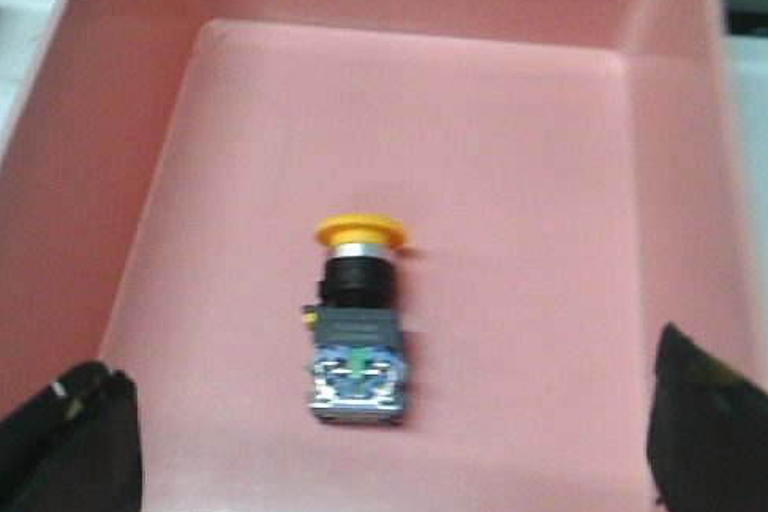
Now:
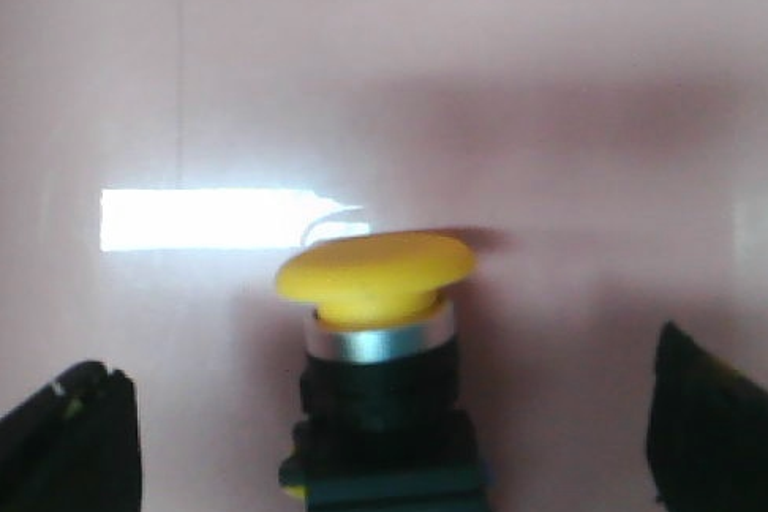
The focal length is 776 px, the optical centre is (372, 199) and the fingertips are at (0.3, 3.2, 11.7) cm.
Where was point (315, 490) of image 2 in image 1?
[321, 312]
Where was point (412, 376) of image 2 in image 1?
[373, 268]
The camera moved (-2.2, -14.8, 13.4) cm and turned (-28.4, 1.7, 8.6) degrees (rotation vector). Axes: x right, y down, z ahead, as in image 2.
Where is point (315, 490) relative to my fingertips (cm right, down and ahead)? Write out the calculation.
Same point in image 1: (321, 312)
Lens distortion: small
With the camera's turn undone = (321, 312) rotated by (28.4, -1.7, -8.6) degrees = (282, -75)
Shift in y = -75 - 490 = -565 px
Pixels from centre = -75 - 199 = -274 px
Depth = (focal length * move down - pixels from centre * move ahead) / shift = (776 * (-14.8) - (-274) * 13.4) / (-565) = (-11484.8 - (-3671.6)) / (-565) = -7813.2 / (-565) = 13.8 cm
Right of the camera = (x - centre x) * depth / focal length = (315 - 372) * 13.8 / 776 = -1.0 cm
Down from the camera = (y - centre y) * depth / focal length = (490 - 199) * 13.8 / 776 = 5.2 cm
Offset = (right, down, depth) - fingertips = (-1.0, 5.2, 13.8) - (0.3, 3.2, 11.7) = (-1.3, 2.0, 2.1) cm
Between the fingers? no
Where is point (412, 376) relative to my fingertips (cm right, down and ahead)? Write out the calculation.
Same point in image 1: (373, 268)
Lens distortion: small
With the camera's turn undone = (373, 268) rotated by (28.4, -1.7, -8.6) degrees = (329, -133)
Shift in y = -133 - 376 = -509 px
Pixels from centre = -133 - 199 = -332 px
Depth = (focal length * move down - pixels from centre * move ahead) / shift = (776 * (-14.8) - (-332) * 13.4) / (-509) = (-11484.8 - (-4448.8)) / (-509) = -7036 / (-509) = 13.8 cm
Right of the camera = (x - centre x) * depth / focal length = (412 - 372) * 13.8 / 776 = 0.7 cm
Down from the camera = (y - centre y) * depth / focal length = (376 - 199) * 13.8 / 776 = 3.1 cm
Offset = (right, down, depth) - fingertips = (0.7, 3.1, 13.8) - (0.3, 3.2, 11.7) = (0.4, -0.1, 2.1) cm
Between the fingers? no
